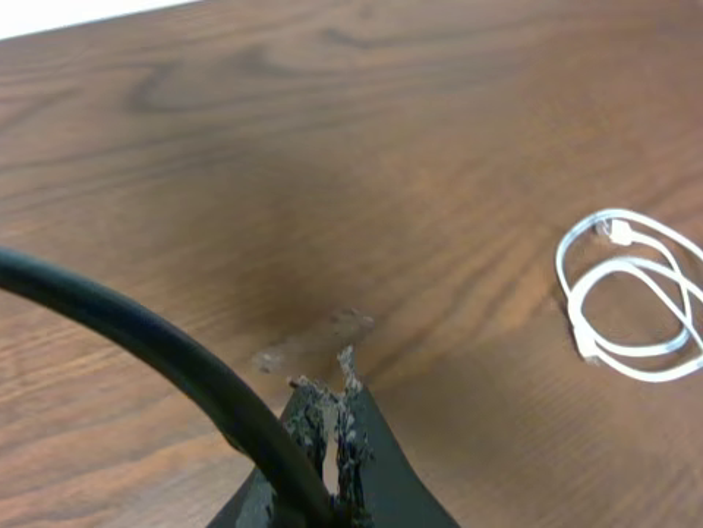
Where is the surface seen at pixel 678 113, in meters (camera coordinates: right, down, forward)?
(0.291, -0.134, 0.436)

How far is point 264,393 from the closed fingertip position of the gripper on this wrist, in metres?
0.200

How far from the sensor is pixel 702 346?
1.137ft

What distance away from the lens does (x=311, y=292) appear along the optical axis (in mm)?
313

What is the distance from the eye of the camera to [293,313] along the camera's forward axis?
306 millimetres

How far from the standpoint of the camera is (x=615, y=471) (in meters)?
0.304

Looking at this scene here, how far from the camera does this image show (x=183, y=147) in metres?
0.338

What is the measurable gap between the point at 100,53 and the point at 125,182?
12.1cm

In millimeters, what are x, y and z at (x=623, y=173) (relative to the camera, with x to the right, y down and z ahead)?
(221, -73, 398)

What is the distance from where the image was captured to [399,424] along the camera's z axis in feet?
0.955

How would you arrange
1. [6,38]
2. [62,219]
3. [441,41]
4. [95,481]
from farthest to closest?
[441,41], [6,38], [62,219], [95,481]

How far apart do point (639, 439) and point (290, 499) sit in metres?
0.328

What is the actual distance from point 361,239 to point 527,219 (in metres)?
0.131

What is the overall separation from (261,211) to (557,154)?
0.244 m

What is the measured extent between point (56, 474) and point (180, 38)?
324 millimetres

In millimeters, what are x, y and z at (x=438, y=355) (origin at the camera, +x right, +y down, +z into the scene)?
(56, 59, 312)

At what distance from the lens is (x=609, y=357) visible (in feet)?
1.090

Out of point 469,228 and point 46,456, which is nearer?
point 46,456

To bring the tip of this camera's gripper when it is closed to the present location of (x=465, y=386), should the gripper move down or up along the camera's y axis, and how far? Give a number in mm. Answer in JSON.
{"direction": "down", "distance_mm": 43}

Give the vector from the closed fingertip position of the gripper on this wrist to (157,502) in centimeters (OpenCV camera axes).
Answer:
(-10.0, 9.6, 15.8)

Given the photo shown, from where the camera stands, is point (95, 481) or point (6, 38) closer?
point (95, 481)

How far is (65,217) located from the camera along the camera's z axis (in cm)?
30.3

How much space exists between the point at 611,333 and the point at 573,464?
0.095 metres

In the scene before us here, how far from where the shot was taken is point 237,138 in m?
0.348

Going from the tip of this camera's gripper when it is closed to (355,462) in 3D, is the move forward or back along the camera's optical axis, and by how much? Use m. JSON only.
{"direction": "back", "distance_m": 0.024}

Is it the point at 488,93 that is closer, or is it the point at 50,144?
the point at 50,144

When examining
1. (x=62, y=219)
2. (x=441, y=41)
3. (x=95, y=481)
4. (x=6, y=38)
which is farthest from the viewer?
(x=441, y=41)
